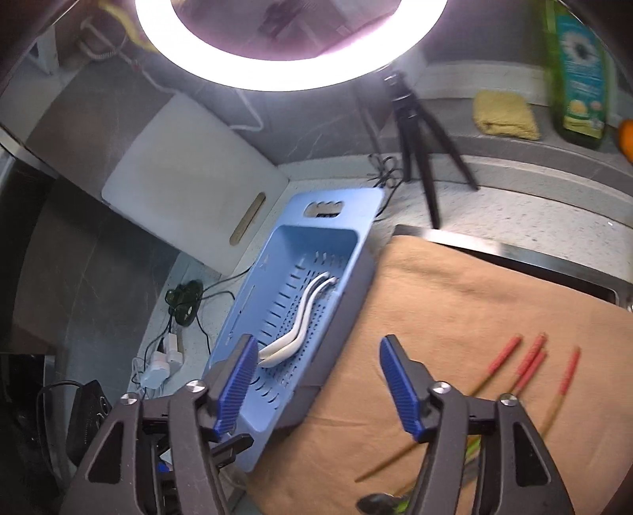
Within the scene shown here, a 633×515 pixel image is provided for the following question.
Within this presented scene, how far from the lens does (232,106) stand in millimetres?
364

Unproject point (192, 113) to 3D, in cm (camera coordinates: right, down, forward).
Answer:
(-26.2, -33.8, 38.2)

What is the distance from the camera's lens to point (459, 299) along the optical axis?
8.67 inches

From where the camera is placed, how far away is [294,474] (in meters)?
0.226

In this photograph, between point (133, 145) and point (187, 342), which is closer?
point (133, 145)

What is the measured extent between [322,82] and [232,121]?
12.71 inches

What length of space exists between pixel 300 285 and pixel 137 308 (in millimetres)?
586

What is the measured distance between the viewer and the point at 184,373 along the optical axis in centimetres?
50.0

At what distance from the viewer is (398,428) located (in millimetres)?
199

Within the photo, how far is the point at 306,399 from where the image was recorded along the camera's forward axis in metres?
0.257

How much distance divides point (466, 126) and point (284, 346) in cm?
40.1

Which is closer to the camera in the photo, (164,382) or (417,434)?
(417,434)

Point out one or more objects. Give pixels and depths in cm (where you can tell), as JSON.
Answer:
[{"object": "basket", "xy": [336, 222], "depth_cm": 30.0}, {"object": "chopsticks", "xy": [530, 360]}, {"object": "white spoons", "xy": [306, 325], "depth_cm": 33.2}]

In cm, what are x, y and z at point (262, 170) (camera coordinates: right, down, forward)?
(-12.8, -24.2, 52.7)

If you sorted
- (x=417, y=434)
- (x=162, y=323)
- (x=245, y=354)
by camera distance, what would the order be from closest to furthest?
(x=417, y=434) → (x=245, y=354) → (x=162, y=323)

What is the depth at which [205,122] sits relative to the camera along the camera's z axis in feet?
1.335

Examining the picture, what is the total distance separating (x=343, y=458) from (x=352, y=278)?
0.669 ft

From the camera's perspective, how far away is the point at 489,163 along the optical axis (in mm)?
247
